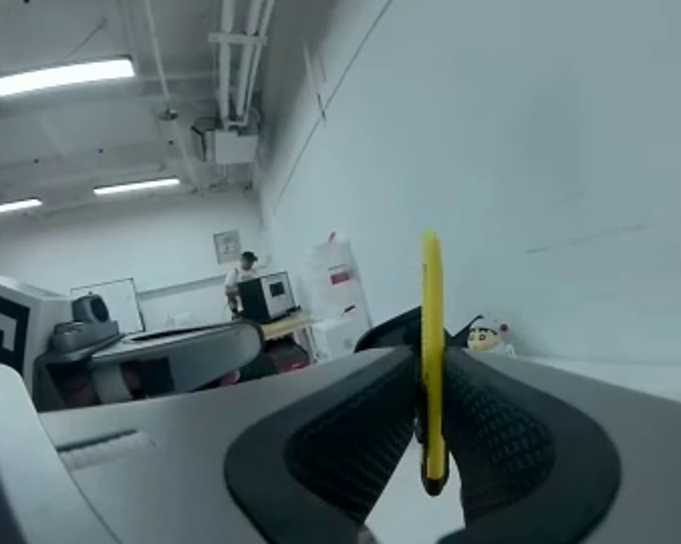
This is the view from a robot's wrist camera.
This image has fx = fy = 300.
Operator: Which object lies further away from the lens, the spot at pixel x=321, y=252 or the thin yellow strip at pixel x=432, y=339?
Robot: The spot at pixel x=321, y=252.
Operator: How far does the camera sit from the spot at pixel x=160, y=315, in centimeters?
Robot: 587.7 cm.
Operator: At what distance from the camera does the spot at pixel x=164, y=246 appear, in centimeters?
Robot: 587.9 cm.
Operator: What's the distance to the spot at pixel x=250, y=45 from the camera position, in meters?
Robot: 1.787 m.
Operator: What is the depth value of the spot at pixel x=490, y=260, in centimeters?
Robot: 83.2 cm.
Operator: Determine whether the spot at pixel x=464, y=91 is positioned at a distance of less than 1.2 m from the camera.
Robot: Yes.
